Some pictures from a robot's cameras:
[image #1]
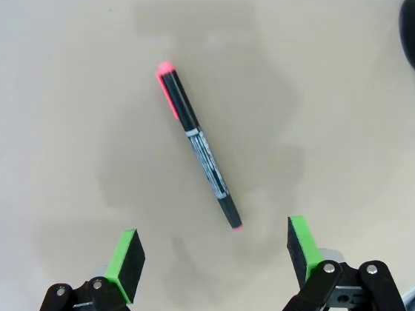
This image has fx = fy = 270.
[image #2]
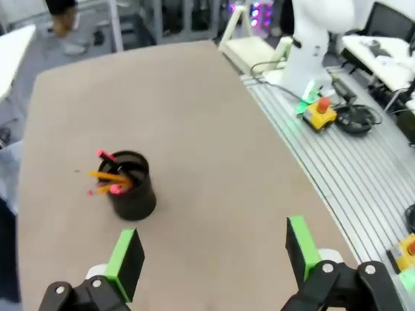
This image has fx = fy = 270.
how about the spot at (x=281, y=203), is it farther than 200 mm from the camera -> Yes
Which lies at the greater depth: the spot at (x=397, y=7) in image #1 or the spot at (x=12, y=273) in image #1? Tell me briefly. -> The spot at (x=12, y=273) in image #1, I'd say.
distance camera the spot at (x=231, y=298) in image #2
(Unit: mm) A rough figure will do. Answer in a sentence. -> It's roughly 381 mm from the lens.
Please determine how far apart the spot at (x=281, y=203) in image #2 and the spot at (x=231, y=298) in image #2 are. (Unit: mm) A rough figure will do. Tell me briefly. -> Estimated: 203 mm.
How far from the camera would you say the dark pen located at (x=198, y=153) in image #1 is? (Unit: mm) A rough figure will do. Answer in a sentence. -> The depth is 184 mm.
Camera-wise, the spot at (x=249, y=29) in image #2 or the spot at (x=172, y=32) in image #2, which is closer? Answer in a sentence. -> That's the spot at (x=249, y=29) in image #2.
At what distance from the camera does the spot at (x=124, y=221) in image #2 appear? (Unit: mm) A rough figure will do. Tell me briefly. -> Estimated at 452 mm.
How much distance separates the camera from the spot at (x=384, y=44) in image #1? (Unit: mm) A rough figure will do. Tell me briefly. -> 170 mm.
